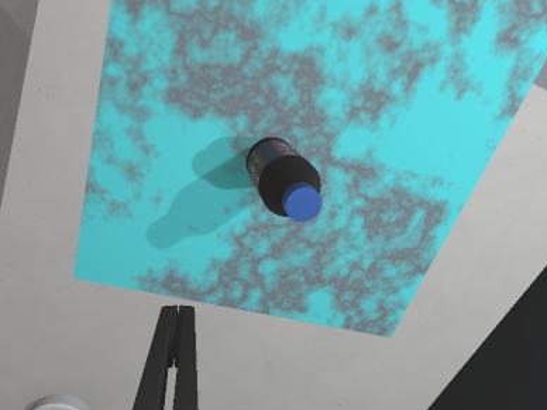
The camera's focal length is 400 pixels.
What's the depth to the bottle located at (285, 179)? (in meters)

0.355

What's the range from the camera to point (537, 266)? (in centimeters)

59.9

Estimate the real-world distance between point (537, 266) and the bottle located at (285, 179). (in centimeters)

43.6

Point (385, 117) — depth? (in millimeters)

480

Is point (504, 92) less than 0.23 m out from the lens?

nope

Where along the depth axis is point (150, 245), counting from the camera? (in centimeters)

47.4

